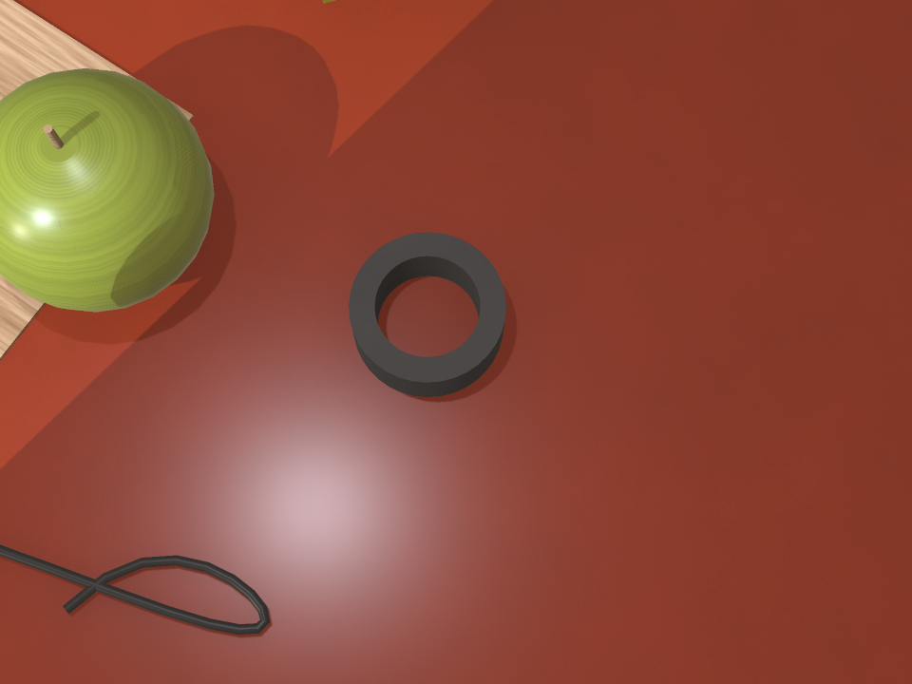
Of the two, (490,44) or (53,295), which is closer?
(53,295)

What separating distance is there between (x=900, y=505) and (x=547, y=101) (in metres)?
0.171

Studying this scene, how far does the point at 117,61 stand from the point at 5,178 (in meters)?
0.095

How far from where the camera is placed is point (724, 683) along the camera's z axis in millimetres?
381

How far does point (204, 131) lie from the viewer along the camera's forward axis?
1.405ft

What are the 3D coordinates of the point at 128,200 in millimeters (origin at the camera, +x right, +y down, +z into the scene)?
(-90, -39, 356)

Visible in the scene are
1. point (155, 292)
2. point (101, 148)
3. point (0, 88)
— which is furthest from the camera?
point (0, 88)

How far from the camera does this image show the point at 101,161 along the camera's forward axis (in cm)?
35.4

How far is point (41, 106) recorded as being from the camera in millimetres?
359

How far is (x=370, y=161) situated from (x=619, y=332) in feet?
0.324

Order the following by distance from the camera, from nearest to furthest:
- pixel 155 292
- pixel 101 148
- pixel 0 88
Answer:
pixel 101 148 → pixel 155 292 → pixel 0 88

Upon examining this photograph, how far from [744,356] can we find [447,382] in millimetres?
95

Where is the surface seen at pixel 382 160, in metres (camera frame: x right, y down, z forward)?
(-0.024, -0.060, 0.426)

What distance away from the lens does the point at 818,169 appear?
16.77 inches

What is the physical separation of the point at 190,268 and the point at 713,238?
0.169 metres

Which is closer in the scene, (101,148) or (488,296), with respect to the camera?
(101,148)

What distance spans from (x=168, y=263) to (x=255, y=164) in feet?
0.213

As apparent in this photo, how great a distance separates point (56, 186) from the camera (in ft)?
1.154

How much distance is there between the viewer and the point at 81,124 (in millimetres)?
356

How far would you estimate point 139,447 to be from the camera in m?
0.399

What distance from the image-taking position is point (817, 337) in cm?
41.0

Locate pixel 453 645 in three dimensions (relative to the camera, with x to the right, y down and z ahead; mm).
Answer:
(-1, 90, 384)
